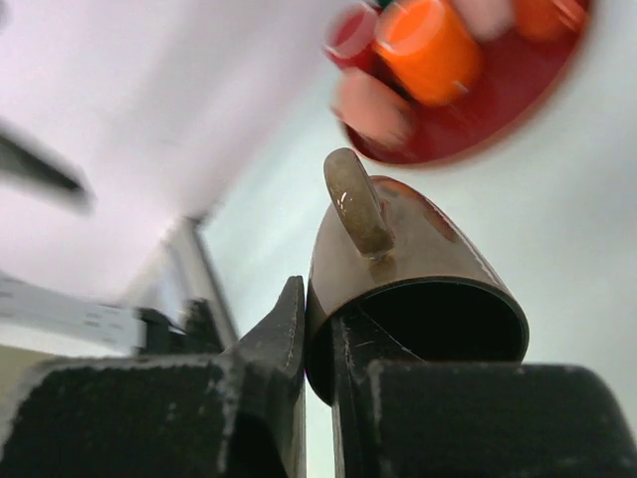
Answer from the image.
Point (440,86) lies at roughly 436 mm from the camera.
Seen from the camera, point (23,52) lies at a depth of 521 mm.
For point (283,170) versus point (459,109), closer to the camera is point (459,109).
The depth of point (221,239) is 687 mm.
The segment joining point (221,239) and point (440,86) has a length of 433 mm.
